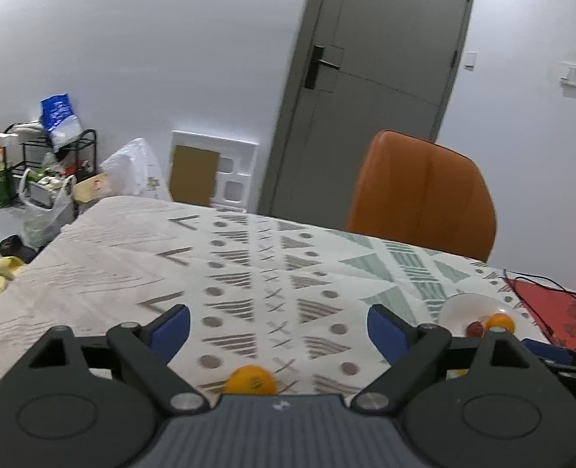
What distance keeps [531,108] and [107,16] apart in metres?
2.050

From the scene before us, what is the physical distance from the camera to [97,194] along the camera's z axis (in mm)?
1446

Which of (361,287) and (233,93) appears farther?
(233,93)

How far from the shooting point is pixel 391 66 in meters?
1.433

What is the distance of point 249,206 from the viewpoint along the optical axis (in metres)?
1.751

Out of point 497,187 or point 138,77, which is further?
point 138,77

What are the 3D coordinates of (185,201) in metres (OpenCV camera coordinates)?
(-0.558, -0.179, 1.660)

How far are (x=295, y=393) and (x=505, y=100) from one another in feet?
4.740

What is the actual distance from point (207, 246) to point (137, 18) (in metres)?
1.558

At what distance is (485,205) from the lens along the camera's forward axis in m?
0.758

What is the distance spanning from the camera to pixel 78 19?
115.4 centimetres

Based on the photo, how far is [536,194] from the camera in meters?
0.895

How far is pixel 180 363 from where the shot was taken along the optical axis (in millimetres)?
227

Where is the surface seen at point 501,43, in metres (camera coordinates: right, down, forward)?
(1.014, -0.896, 1.037)

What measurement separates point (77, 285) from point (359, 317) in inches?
11.79

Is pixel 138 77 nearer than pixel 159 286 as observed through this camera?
No

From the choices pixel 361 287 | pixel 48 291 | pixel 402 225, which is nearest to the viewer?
pixel 48 291

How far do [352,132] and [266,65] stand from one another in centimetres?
57.0

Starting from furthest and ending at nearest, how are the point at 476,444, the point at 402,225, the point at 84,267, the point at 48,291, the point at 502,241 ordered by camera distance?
the point at 502,241
the point at 402,225
the point at 84,267
the point at 48,291
the point at 476,444

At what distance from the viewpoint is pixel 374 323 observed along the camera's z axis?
136mm

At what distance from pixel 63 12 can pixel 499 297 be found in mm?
2216

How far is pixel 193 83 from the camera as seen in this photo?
1432 millimetres

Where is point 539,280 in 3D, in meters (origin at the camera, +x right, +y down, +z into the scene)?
(0.625, 0.114, 0.598)
